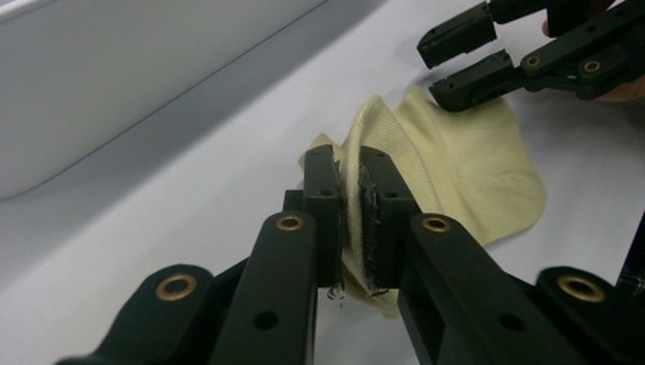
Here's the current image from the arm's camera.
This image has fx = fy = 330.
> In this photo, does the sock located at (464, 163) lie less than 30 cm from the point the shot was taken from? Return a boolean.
True
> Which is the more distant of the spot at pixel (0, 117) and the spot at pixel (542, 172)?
spot at pixel (542, 172)
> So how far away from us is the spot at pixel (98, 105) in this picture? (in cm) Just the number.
14
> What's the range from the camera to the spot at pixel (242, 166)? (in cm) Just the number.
17
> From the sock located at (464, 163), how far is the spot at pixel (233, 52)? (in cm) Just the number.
14
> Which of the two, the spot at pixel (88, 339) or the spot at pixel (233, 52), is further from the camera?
spot at pixel (233, 52)
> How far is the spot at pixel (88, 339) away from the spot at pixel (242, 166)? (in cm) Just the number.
10
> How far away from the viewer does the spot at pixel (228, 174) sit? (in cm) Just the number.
17
